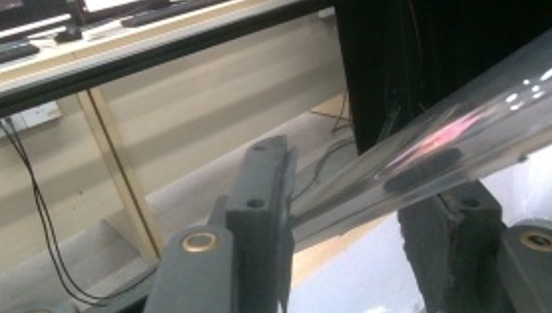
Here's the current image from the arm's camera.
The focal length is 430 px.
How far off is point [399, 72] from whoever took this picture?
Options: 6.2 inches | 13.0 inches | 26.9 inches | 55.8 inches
55.8 inches
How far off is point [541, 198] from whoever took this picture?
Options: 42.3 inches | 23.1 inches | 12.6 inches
12.6 inches
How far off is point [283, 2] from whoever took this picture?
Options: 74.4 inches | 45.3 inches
45.3 inches
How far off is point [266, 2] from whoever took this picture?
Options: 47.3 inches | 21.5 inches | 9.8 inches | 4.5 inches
47.3 inches
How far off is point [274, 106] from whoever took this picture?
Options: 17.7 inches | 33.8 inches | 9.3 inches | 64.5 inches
64.5 inches
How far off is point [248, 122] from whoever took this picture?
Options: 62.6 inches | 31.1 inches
62.6 inches
